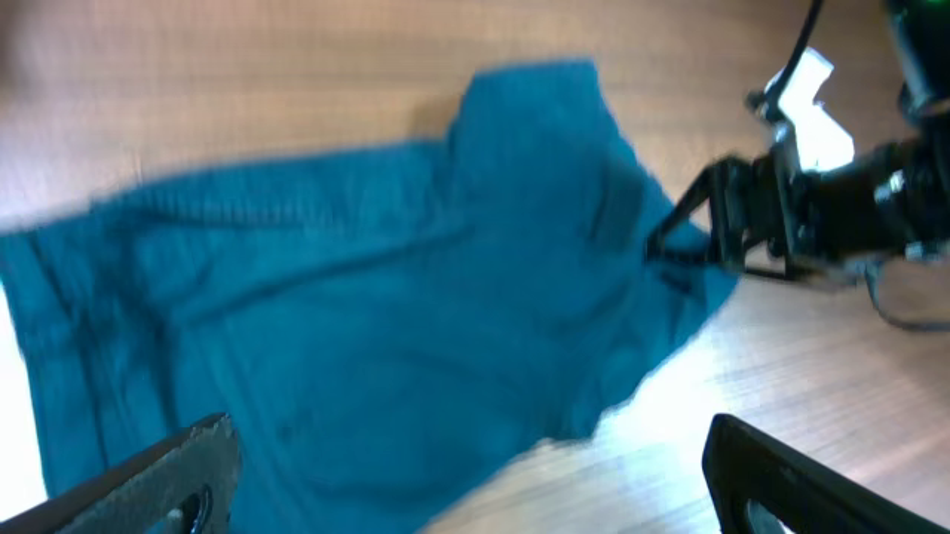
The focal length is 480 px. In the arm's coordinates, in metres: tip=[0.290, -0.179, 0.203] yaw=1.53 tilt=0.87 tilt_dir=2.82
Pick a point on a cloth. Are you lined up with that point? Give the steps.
Cloth: pixel (397, 298)
Going straight down, the gripper lands at: (362, 446)
Offset right in the picture ≈ 0.014 m
Offset up in the picture ≈ 0.093 m
Picture right, in the arm's axes = (cos(yaw), sin(yaw)) = (cos(1.53), sin(1.53)) = (0.041, 0.999)
Picture up, in the arm's axes = (-sin(yaw), cos(yaw)) = (-0.999, 0.041)
Move = offset right · picture right + offset up · picture up = 0.014 · (0.041, 0.999) + 0.093 · (-0.999, 0.041) = (-0.092, 0.018) m
New position = tip + move = (0.290, -0.179) + (-0.092, 0.018) = (0.198, -0.161) m
Distance to move = √((-0.092)² + 0.018²) = 0.094 m
Lined up (within 0.02 m)? 0.094 ≥ 0.02, so no
